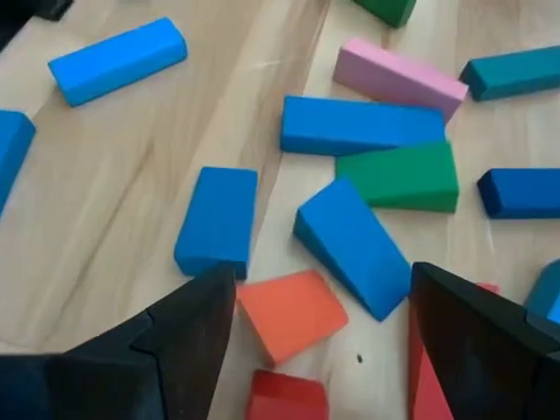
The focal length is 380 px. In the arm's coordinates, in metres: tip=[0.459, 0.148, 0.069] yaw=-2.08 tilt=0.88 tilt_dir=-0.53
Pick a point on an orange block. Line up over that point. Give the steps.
Orange block: pixel (292, 314)
Spot straight below the gripper: (312, 316)
Offset right in the image ≈ -0.008 m
Offset up in the image ≈ -0.001 m
Image right, in the arm's axes = (cos(yaw), sin(yaw)) = (cos(-2.08), sin(-2.08)) = (-0.487, -0.873)
Image up, in the arm's axes = (-sin(yaw), cos(yaw)) = (0.873, -0.487)
Move = offset right * image right + offset up * image up = -0.008 * (-0.487, -0.873) + (-0.001) * (0.873, -0.487) = (0.003, 0.007) m
Target = tip + move = (0.459, 0.148) + (0.003, 0.007) = (0.462, 0.155) m
Distance to move = sqrt(0.003^2 + 0.007^2) = 0.008 m
Already lined up (within 0.02 m)? 0.008 < 0.02, so yes
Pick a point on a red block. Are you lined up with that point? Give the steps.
Red block: pixel (286, 396)
Spot straight below the gripper: (312, 316)
Offset right in the image ≈ -0.010 m
Offset up in the image ≈ -0.029 m
Image right, in the arm's axes = (cos(yaw), sin(yaw)) = (cos(-2.08), sin(-2.08)) = (-0.487, -0.873)
Image up, in the arm's axes = (-sin(yaw), cos(yaw)) = (0.873, -0.487)
Move = offset right * image right + offset up * image up = -0.010 * (-0.487, -0.873) + (-0.029) * (0.873, -0.487) = (-0.020, 0.023) m
Target = tip + move = (0.459, 0.148) + (-0.020, 0.023) = (0.439, 0.171) m
Distance to move = sqrt((-0.020)^2 + 0.023^2) = 0.030 m
Lined up (within 0.02 m)? 0.030 >= 0.02, so no
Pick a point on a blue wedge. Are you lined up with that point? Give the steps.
Blue wedge: pixel (354, 247)
Spot straight below the gripper: (312, 316)
Offset right in the image ≈ 0.020 m
Offset up in the image ≈ 0.032 m
Image right, in the arm's axes = (cos(yaw), sin(yaw)) = (cos(-2.08), sin(-2.08)) = (-0.487, -0.873)
Image up, in the arm's axes = (-sin(yaw), cos(yaw)) = (0.873, -0.487)
Move = offset right * image right + offset up * image up = 0.020 * (-0.487, -0.873) + 0.032 * (0.873, -0.487) = (0.018, -0.033) m
Target = tip + move = (0.459, 0.148) + (0.018, -0.033) = (0.477, 0.115) m
Distance to move = sqrt(0.018^2 + (-0.033)^2) = 0.038 m
Lined up (within 0.02 m)? 0.038 >= 0.02, so no
